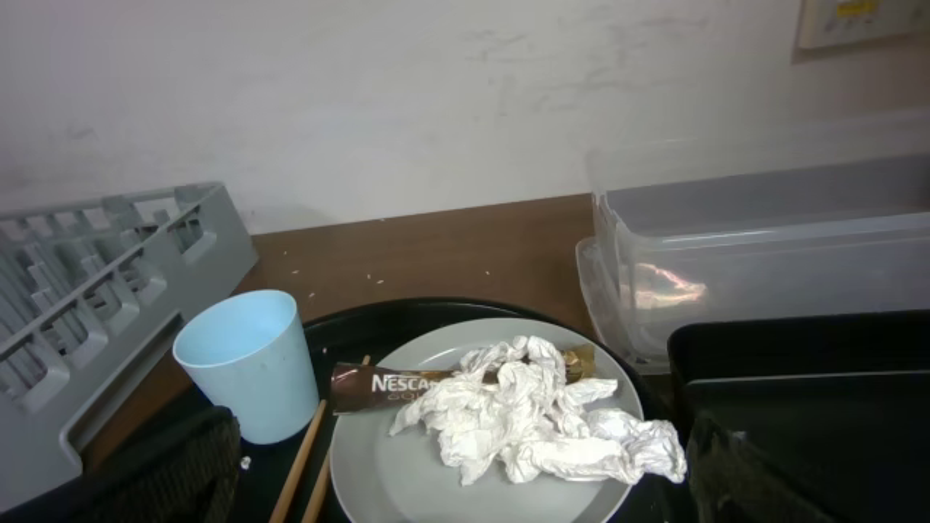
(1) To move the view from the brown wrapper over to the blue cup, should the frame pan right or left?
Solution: left
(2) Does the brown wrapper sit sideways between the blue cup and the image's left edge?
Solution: no
